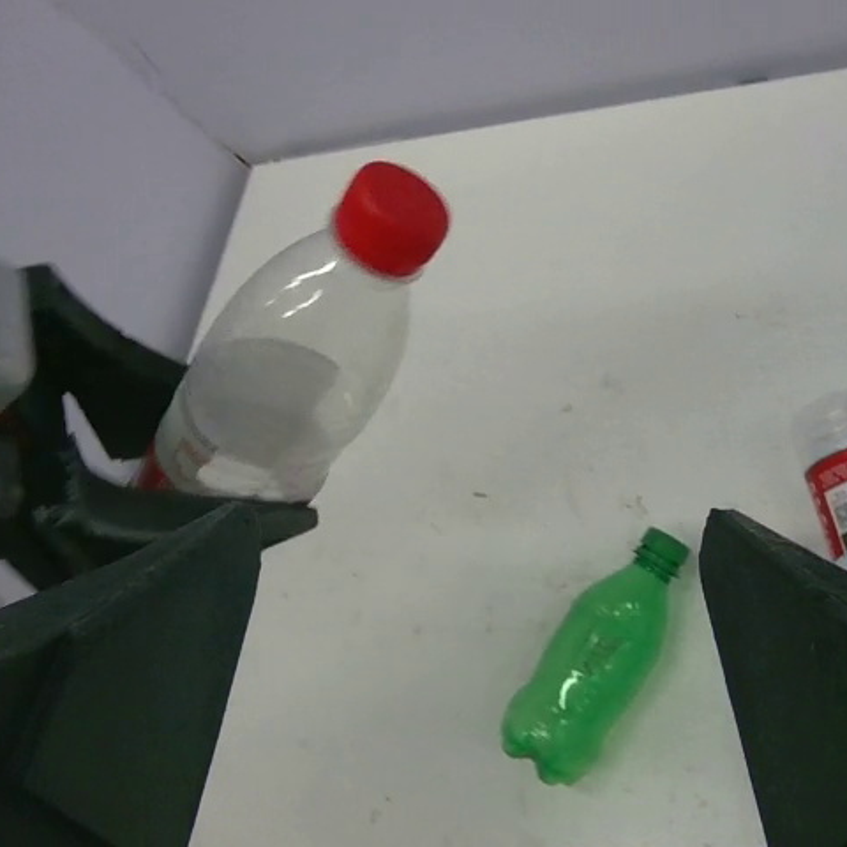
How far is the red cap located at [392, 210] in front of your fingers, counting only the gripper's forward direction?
To be level with the red cap located at [392, 210], the gripper must still advance 3.8 in.
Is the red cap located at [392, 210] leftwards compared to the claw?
yep
